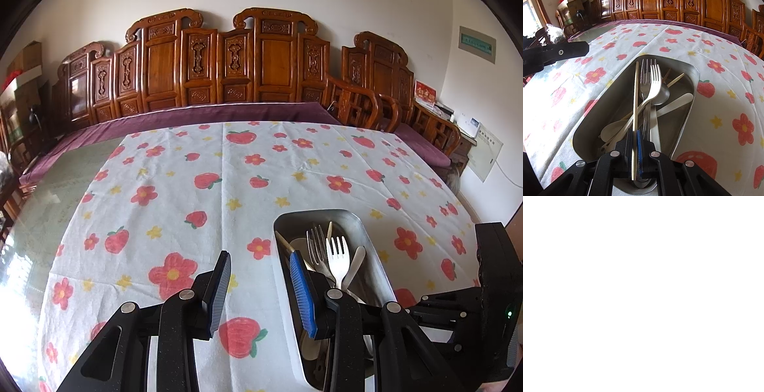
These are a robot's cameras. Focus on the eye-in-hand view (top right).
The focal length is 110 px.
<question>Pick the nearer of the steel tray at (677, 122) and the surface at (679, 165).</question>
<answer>The surface at (679, 165)</answer>
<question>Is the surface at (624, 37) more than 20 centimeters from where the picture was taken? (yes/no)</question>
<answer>Yes</answer>
